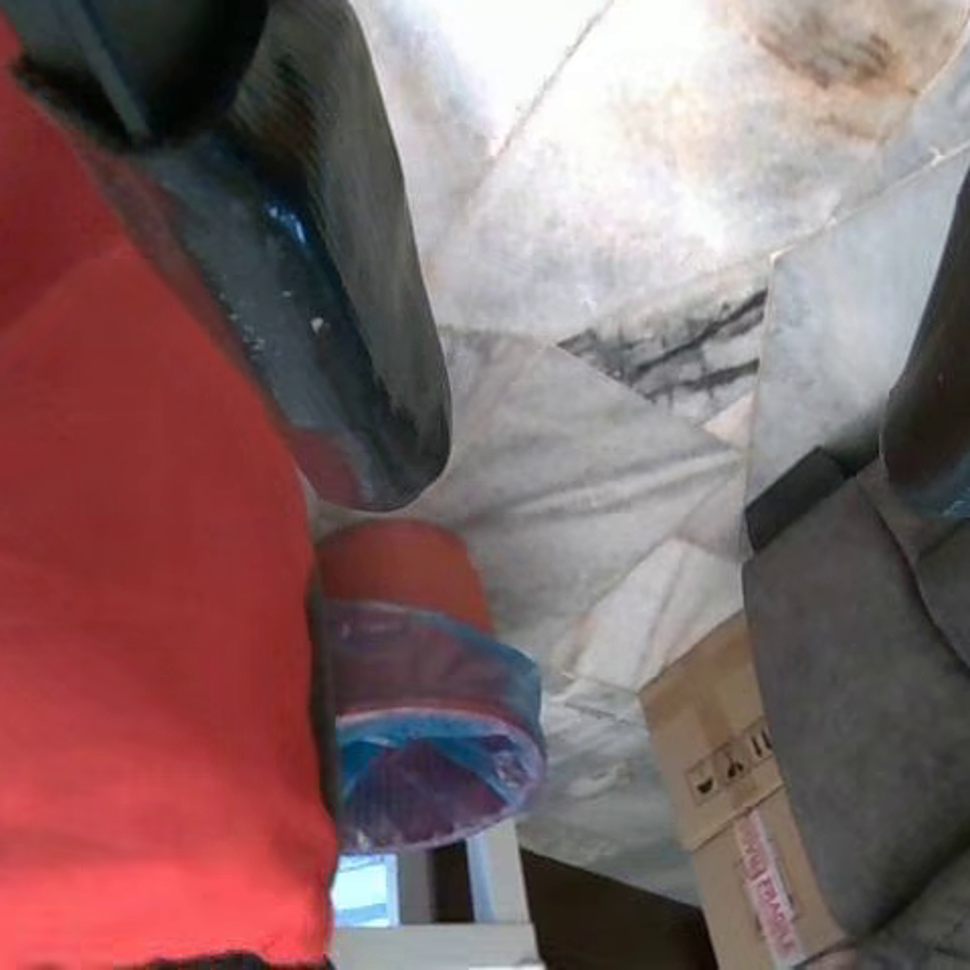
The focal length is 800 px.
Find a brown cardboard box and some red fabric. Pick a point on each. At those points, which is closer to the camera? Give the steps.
Brown cardboard box: at (704, 708), depth ≈ 110.3 cm
Red fabric: at (142, 819), depth ≈ 26.5 cm
Depths: 26.5 < 110.3
Answer: red fabric
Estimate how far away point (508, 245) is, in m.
0.686
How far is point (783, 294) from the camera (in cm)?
77.5
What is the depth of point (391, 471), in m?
0.083
